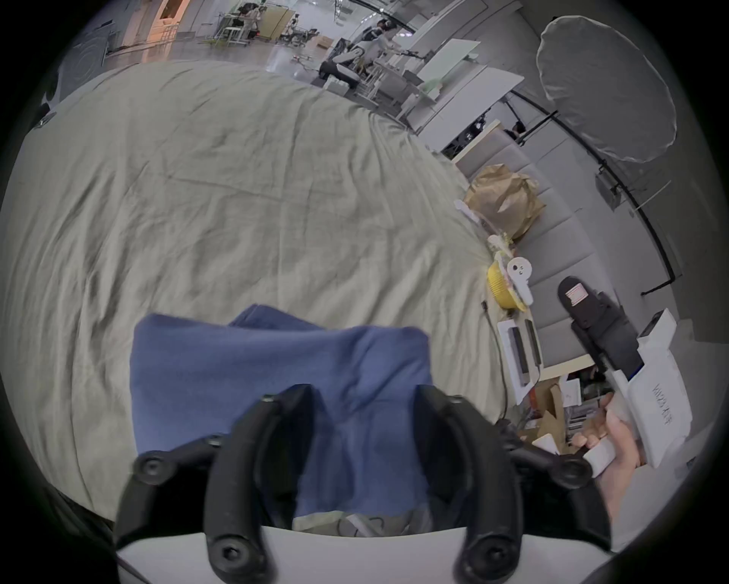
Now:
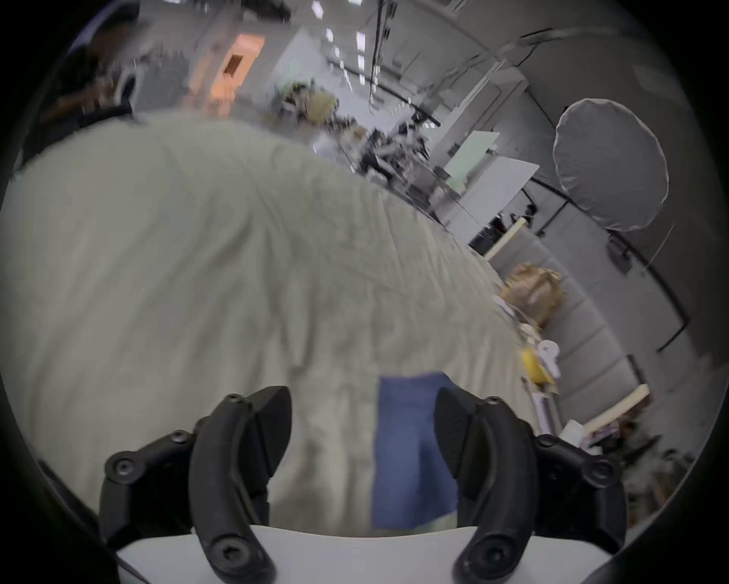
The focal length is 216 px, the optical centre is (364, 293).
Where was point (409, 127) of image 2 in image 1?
[375, 32]
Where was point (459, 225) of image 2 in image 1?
[432, 131]
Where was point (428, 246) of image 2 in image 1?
[358, 138]
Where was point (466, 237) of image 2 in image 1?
[438, 144]
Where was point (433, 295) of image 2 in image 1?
[335, 192]
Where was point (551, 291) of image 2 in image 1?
[526, 201]
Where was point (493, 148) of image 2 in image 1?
[473, 56]
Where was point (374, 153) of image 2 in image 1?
[334, 60]
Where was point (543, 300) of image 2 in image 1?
[516, 210]
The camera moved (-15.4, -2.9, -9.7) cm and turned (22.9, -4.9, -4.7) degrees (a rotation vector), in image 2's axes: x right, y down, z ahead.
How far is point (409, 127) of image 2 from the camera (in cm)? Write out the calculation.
In image 1: (375, 32)
Lens distortion: too large to triangulate
Depth ≈ 310.4 cm
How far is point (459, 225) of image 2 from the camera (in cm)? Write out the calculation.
In image 1: (432, 131)
Lens distortion: too large to triangulate
Depth ≈ 315.3 cm
